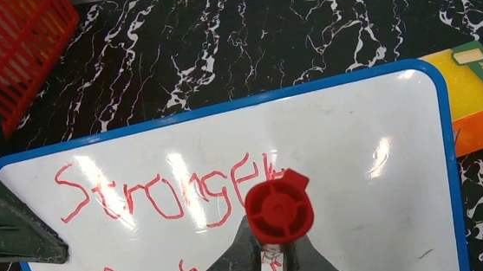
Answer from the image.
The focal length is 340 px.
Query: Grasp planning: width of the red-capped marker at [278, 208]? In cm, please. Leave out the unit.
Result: 1.6
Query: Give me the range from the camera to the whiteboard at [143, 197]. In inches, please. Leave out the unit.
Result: 8.9
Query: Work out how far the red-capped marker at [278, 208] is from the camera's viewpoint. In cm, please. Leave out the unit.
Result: 8.3
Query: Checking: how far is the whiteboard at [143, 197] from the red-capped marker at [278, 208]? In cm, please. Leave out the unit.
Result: 17.0
